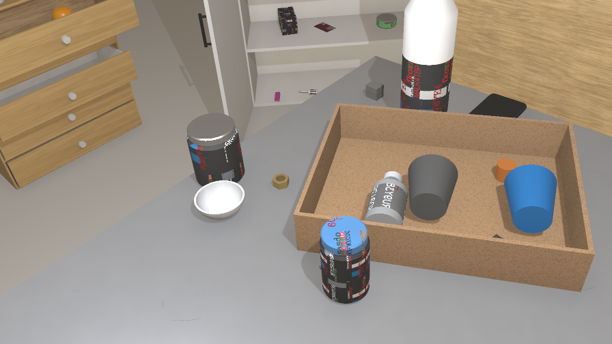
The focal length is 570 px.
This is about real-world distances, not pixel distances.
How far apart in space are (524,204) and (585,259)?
0.117 m

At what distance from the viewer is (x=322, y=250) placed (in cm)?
73.6

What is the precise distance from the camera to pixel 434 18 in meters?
0.914

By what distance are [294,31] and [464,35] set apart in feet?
3.799

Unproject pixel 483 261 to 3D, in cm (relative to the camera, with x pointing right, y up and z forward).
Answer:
(24.4, -12.4, 78.1)

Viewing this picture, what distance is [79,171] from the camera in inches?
87.10

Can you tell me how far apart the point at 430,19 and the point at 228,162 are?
405 millimetres

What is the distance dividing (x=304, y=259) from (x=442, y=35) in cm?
43.0

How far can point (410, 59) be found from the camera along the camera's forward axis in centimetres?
97.5

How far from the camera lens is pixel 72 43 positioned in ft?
5.997

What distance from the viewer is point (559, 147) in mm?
973

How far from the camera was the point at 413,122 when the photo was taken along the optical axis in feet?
3.334

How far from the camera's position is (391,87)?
1213 millimetres

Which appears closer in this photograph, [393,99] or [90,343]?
[90,343]

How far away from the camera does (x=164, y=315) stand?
0.786 meters

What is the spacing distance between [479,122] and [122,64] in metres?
1.558

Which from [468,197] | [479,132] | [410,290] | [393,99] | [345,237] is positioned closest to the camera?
[345,237]

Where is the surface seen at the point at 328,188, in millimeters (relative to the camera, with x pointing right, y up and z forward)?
(39, -27, 967)

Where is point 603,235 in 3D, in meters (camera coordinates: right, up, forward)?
(0.444, -0.095, 0.847)

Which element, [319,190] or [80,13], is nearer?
[319,190]

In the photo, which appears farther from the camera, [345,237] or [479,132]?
[479,132]

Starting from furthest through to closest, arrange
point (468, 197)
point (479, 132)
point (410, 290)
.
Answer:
point (479, 132), point (468, 197), point (410, 290)

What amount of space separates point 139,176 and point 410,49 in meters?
1.466
